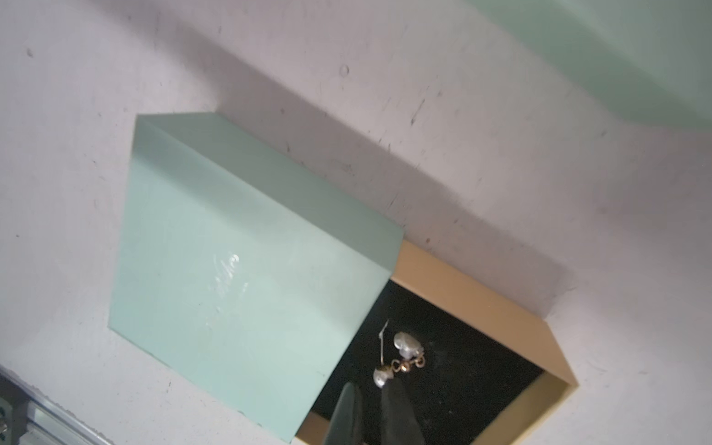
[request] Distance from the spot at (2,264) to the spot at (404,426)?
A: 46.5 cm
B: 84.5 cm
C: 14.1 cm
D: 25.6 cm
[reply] D
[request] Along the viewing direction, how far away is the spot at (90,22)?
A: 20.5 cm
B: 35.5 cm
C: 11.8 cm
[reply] C
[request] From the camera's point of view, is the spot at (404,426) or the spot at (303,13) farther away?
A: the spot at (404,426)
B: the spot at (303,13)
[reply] B
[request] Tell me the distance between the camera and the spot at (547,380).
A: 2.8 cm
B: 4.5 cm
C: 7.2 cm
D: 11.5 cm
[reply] D
